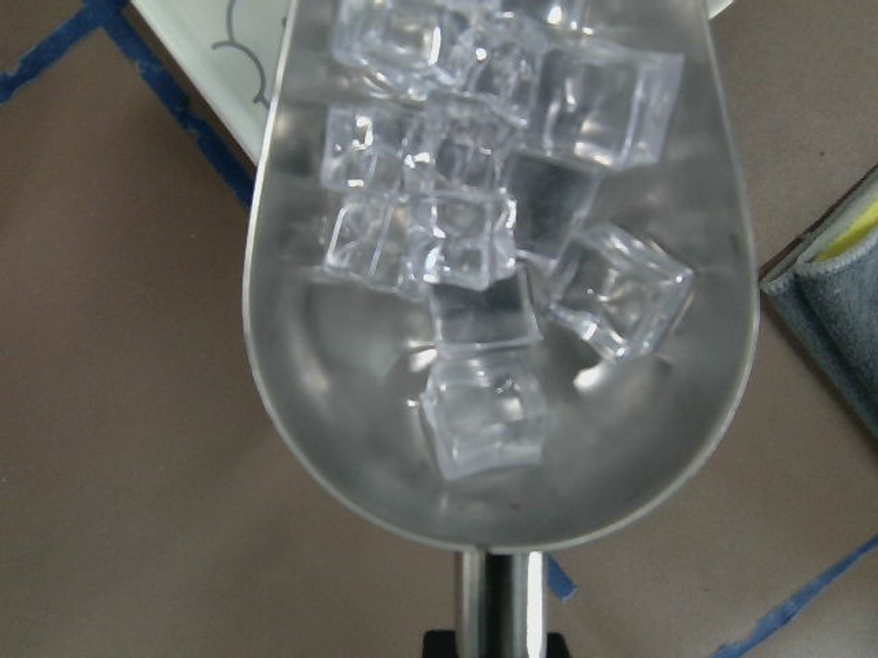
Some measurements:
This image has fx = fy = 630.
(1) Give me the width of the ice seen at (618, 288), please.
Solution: 0.028 m.
